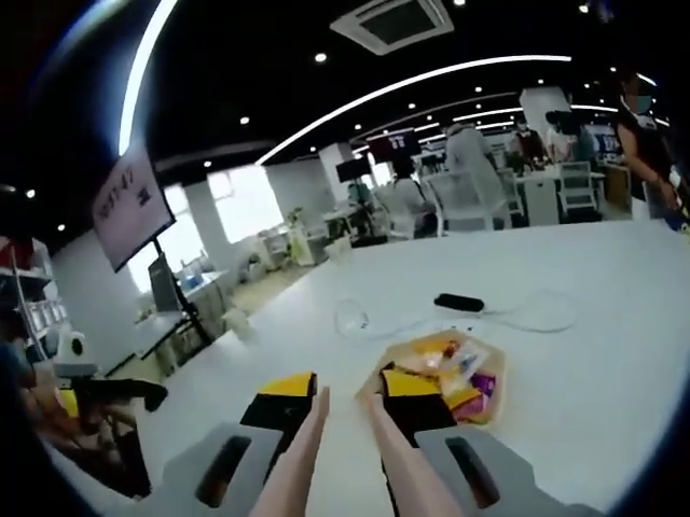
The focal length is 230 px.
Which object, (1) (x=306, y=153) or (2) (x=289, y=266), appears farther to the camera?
(1) (x=306, y=153)

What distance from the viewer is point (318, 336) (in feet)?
1.699

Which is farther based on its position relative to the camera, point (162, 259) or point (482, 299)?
point (162, 259)

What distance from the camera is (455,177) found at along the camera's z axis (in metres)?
1.405

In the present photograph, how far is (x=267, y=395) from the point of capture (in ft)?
0.252

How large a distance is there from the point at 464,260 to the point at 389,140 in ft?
7.604

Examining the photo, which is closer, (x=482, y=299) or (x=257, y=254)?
(x=482, y=299)

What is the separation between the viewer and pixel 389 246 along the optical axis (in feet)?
3.354

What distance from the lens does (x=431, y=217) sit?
191.1 cm

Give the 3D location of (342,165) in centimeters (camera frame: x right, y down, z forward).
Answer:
(-11.7, -177.9, 372.1)

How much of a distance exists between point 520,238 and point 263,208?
17.384ft

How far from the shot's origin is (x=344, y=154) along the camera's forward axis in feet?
18.266

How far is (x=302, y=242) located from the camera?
3.910 meters

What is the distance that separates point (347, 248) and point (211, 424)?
92.0cm

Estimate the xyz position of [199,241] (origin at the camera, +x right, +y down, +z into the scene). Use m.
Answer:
(-3.033, -0.511, 3.925)

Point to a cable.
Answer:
[367,320]

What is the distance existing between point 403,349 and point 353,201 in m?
4.248

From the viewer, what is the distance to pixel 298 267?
429.4cm
